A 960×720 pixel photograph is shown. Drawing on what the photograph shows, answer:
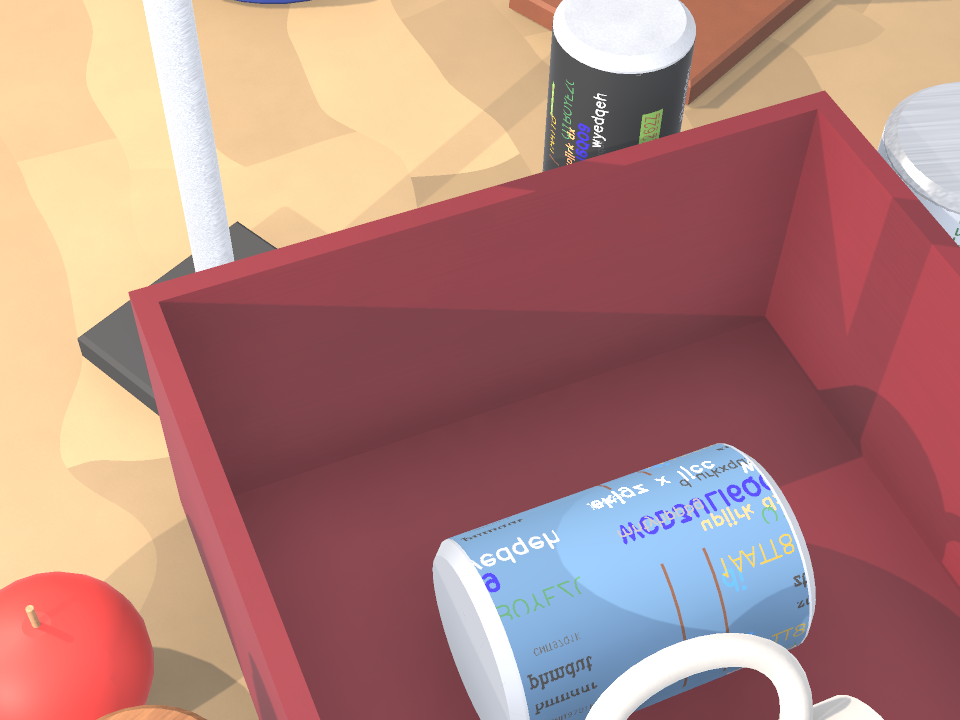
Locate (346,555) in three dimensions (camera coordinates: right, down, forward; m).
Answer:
(-0.050, 0.073, 0.552)

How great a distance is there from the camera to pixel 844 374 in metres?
0.578

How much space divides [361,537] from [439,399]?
6.2 cm

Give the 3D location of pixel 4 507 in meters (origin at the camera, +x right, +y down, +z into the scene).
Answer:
(-0.181, 0.056, 0.566)

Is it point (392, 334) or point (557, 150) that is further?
point (557, 150)

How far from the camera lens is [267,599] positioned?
0.406m

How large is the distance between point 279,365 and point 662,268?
154mm

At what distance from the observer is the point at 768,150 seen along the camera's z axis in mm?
544

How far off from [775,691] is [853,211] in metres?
0.173

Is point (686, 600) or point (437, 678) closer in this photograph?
point (686, 600)

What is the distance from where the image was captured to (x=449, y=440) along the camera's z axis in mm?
586

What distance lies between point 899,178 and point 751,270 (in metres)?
0.093

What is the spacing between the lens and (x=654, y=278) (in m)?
0.574

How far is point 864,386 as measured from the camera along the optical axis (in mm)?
566

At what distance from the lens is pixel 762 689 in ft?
1.706

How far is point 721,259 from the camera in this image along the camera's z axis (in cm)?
58.3

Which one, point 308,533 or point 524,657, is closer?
point 524,657
